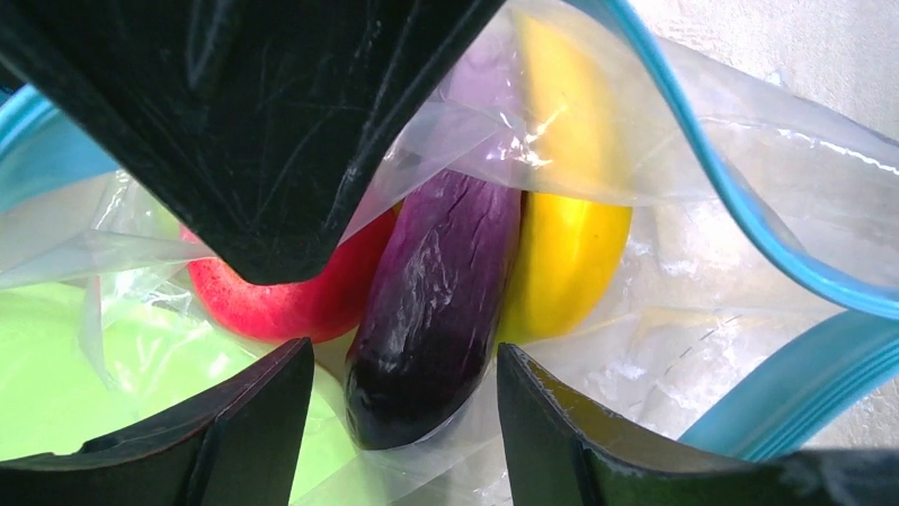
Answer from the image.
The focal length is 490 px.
From the hand's current position, the red apple at (313, 309) is to the left.
Counting only the direction the gripper points, the red apple at (313, 309) is ahead of the jaw tips by 2.6 cm.
